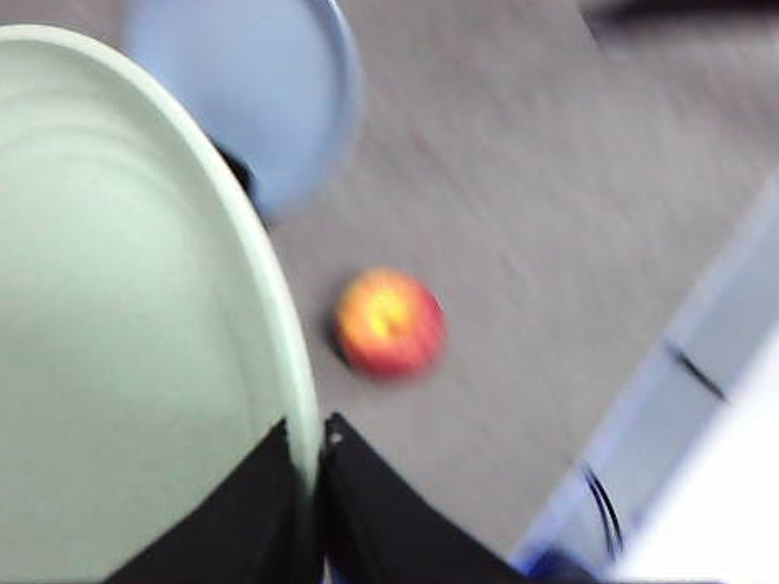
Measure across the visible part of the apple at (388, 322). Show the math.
Physical span ≈ 7.3 cm
Edge pixels: (336, 331), (441, 314)
Apparent span = sqrt((441 - 336)^2 + (331 - 314)^2) = 106 px
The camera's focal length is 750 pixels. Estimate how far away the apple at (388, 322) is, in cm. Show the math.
Depth = focal length * physical span / apparent span = 750 * 7.3 / 106 = 51.7 cm
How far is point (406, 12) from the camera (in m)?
0.72
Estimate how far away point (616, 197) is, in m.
0.63
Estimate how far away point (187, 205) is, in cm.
16.2
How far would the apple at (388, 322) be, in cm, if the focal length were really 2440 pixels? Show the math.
Depth = focal length * physical span / apparent span = 2440 * 7.3 / 106 = 168.0 cm
